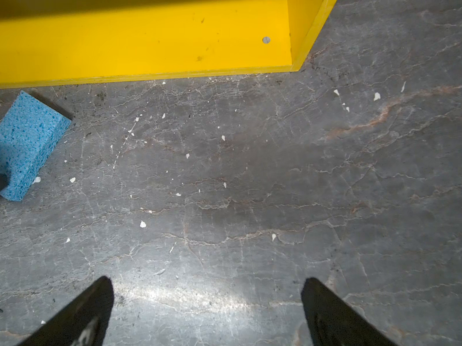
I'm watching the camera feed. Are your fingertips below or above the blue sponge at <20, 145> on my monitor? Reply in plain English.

In the picture, the fingertips are below the blue sponge at <20, 145>.

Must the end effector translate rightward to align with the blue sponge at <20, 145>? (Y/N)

N

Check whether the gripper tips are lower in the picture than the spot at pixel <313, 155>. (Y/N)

Y.

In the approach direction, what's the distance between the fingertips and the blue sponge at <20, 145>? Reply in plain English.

The along-axis distance from the fingertips to the blue sponge at <20, 145> works out to 17.8 cm.

